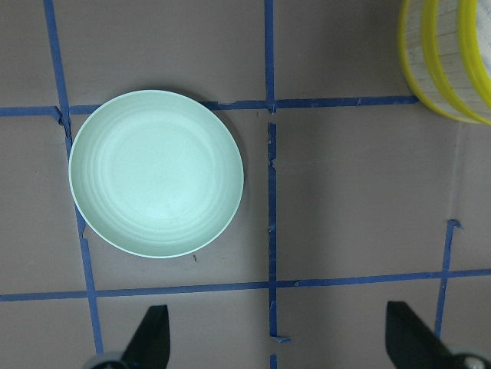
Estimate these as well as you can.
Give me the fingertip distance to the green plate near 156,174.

30.7 cm

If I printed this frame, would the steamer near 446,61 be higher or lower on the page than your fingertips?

higher

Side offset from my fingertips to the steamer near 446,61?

right: 17.4 cm

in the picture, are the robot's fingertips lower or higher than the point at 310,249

lower

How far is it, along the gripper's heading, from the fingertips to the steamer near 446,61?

19.6 cm

